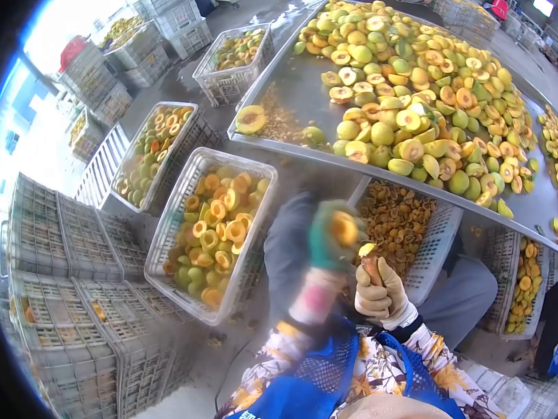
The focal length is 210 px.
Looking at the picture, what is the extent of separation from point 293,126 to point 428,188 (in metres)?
0.369

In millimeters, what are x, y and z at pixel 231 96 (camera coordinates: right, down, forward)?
(-291, -643, 1090)

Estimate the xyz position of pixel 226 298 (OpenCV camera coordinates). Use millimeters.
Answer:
(-164, 265, 597)

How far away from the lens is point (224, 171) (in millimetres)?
783

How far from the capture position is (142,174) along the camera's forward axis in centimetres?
82.3

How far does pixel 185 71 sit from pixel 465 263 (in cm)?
222.2

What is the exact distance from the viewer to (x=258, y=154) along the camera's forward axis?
1071 millimetres

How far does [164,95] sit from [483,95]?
2055 mm

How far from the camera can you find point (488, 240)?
0.664m

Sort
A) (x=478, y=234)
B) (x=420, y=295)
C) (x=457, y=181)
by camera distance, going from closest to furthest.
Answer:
1. (x=457, y=181)
2. (x=420, y=295)
3. (x=478, y=234)

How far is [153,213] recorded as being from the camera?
85.3 cm

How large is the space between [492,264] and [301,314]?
3.223 ft

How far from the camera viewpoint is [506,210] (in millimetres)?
336

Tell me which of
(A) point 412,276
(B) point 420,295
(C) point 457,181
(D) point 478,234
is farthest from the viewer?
(D) point 478,234

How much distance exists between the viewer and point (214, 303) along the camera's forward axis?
67.3 centimetres

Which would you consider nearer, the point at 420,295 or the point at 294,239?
the point at 294,239

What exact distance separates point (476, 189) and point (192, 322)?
1101 millimetres

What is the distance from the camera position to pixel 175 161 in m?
0.884

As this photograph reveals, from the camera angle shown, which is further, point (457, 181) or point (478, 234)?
point (478, 234)

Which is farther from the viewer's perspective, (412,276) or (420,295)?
(412,276)

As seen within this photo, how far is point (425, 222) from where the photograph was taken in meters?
0.753

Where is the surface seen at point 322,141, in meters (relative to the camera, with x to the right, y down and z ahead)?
(0.101, -0.166, 0.493)

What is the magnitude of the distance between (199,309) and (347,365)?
529mm
